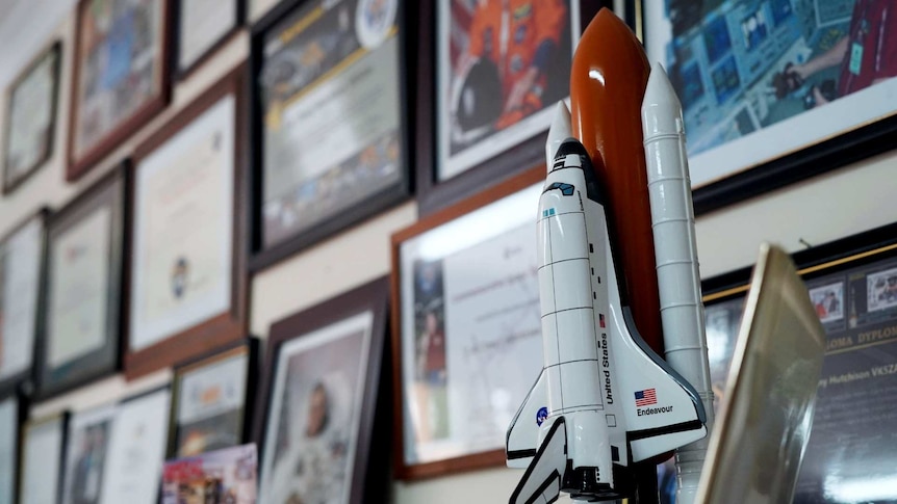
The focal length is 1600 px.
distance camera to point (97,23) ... 2.4 meters.
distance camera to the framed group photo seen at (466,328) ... 1.6 meters.
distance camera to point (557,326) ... 1.3 meters.
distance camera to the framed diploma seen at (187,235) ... 2.1 meters.
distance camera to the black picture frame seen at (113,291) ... 2.2 meters.
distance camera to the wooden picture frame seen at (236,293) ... 1.9 meters.
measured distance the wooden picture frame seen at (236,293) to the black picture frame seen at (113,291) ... 0.3 meters.
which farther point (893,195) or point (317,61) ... Point (317,61).
